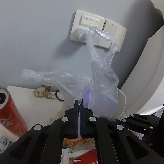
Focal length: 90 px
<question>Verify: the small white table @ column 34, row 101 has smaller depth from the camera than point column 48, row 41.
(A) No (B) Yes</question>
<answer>A</answer>
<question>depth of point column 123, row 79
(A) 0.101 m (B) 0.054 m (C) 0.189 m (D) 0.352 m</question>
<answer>D</answer>
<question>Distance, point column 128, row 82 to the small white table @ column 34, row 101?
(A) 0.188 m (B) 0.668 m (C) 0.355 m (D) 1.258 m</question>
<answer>C</answer>
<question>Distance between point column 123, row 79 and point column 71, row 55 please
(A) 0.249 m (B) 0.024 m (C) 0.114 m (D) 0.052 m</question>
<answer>A</answer>
